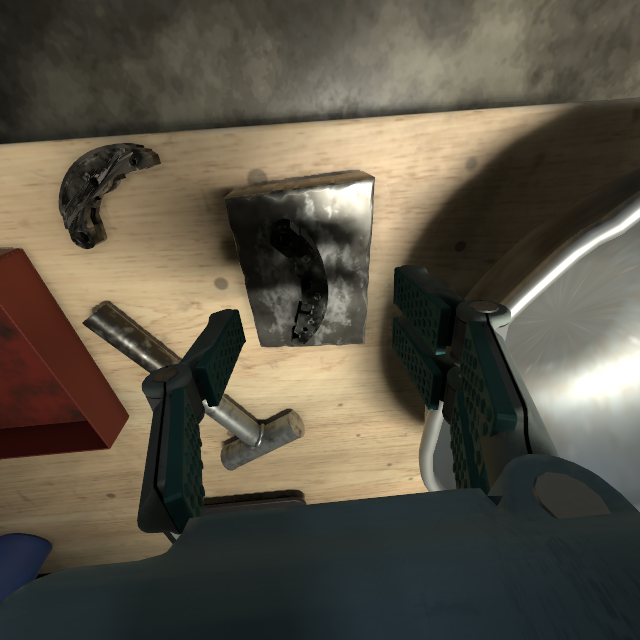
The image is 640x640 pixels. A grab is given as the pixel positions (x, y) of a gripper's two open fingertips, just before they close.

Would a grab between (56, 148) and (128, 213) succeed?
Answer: Yes

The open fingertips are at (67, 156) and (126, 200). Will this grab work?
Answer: Yes

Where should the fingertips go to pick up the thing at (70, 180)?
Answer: [[60, 154], [127, 206]]

